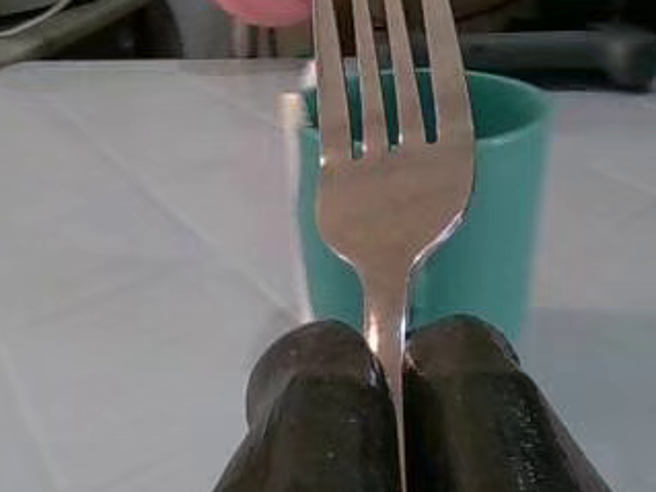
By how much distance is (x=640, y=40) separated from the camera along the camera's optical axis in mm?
551

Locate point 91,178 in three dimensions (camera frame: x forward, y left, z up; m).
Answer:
(0.466, 0.132, 0.037)

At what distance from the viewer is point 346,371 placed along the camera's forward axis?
0.260 feet

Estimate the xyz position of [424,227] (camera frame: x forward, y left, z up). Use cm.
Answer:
(11.3, -1.3, 0.2)

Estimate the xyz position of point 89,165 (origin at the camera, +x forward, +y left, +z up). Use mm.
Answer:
(484, 138, 46)

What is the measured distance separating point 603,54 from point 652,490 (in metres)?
0.391

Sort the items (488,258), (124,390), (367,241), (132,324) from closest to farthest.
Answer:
(367,241)
(488,258)
(124,390)
(132,324)

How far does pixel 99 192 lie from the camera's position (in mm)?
446

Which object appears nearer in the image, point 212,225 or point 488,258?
point 488,258

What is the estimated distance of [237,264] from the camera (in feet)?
1.179

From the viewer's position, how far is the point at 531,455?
65mm

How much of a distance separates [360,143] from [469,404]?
0.060 metres

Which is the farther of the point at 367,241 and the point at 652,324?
the point at 652,324

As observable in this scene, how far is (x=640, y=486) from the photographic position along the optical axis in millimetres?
228

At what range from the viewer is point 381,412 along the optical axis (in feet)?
0.242

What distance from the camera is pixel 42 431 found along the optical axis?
0.259 meters

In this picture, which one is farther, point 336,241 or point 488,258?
point 488,258

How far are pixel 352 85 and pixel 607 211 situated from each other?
29.1cm

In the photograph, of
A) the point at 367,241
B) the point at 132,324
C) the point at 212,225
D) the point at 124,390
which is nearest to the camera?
the point at 367,241

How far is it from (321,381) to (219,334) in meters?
0.237

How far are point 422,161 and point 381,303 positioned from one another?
2.3cm

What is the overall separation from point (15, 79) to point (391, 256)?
64.6 cm

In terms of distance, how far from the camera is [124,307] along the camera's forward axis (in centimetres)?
33.0
